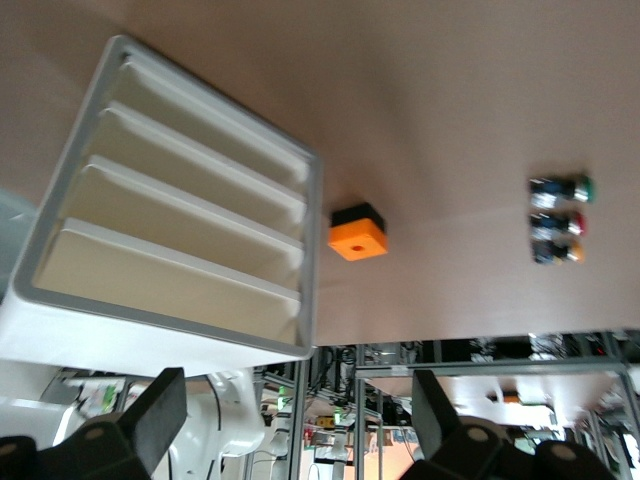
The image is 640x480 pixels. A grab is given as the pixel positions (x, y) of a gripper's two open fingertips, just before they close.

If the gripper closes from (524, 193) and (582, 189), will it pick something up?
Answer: No

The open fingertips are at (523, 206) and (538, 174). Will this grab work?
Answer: No

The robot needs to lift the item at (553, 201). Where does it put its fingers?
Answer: [[560, 207], [577, 175]]

